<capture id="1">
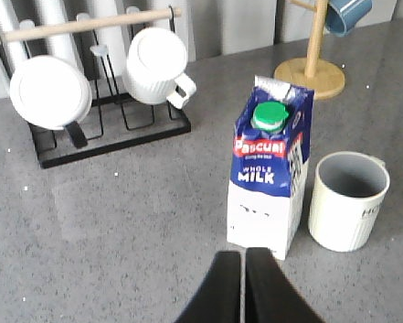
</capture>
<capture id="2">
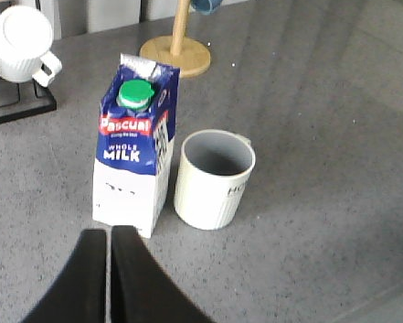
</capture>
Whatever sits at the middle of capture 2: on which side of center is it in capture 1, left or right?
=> right
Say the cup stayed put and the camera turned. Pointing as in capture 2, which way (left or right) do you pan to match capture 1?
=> left
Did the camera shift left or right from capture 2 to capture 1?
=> left
